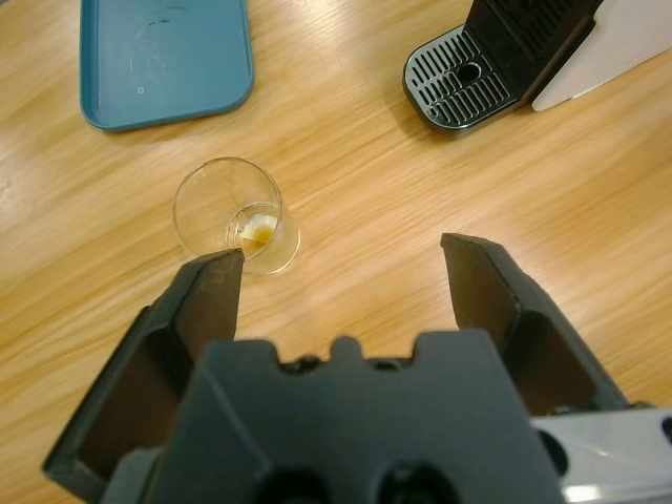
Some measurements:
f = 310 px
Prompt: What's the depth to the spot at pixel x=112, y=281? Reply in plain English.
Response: The photo places the spot at pixel x=112, y=281 at a depth of 11.1in.

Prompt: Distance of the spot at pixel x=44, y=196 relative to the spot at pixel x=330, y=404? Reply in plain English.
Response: The distance from the spot at pixel x=330, y=404 to the spot at pixel x=44, y=196 is 15.3in.

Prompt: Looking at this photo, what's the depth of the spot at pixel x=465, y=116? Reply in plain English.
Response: Relative to the camera, the spot at pixel x=465, y=116 sits at a depth of 10.4in.

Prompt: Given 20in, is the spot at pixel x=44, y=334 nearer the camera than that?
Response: Yes.

